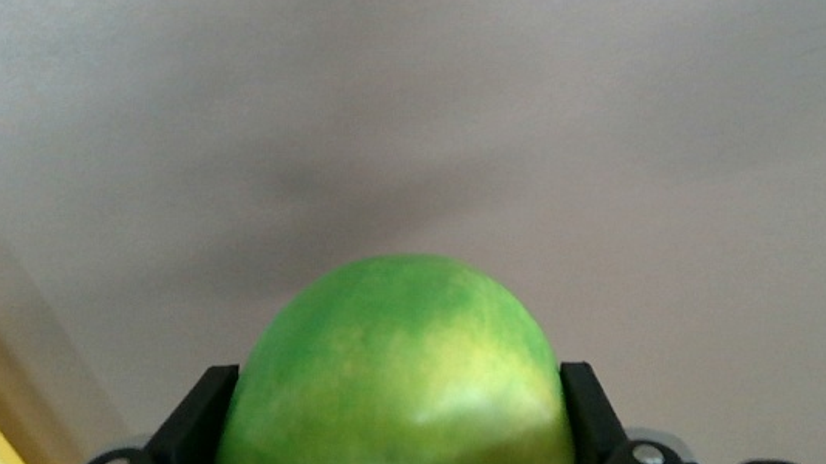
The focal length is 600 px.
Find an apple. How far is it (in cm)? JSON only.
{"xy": [396, 402], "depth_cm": 11.2}
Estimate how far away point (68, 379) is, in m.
0.380
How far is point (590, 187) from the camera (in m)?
0.331
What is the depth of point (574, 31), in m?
0.298
